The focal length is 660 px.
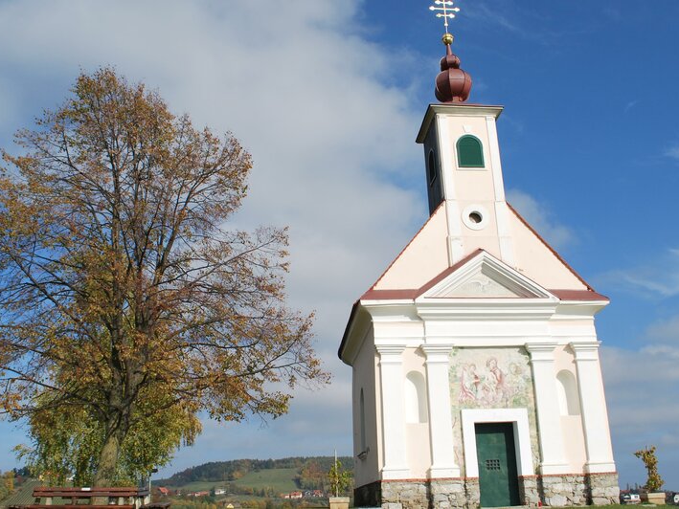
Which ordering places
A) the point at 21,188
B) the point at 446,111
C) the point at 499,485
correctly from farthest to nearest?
the point at 446,111
the point at 499,485
the point at 21,188

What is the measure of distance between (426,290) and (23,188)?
10.5 m

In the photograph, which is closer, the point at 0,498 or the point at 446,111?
the point at 446,111

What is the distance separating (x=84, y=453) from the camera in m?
24.4

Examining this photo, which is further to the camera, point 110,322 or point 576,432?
point 576,432

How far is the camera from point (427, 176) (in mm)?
24272

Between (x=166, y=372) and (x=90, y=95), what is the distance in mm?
6997

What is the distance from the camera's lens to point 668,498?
27449 mm

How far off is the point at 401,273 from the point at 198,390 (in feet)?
23.9

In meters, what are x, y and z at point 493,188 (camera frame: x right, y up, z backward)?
(4.93, 2.10, -21.23)

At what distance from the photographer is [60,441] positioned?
24.3 metres

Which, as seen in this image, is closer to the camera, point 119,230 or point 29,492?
point 119,230

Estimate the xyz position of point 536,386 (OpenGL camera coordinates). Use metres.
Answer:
(5.39, -3.60, -18.14)

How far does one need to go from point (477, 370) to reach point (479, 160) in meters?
7.28

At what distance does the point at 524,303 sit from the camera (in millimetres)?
18620

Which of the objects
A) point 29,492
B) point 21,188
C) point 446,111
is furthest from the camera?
point 29,492

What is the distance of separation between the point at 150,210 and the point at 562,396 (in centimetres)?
1220

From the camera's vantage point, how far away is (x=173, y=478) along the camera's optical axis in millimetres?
77398

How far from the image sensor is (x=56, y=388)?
1440 centimetres

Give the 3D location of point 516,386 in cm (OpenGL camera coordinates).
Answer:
(486, -361, -1820)

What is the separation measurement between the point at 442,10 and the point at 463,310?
13.2m

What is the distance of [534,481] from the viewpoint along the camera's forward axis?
17.3m

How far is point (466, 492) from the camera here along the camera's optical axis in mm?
16897
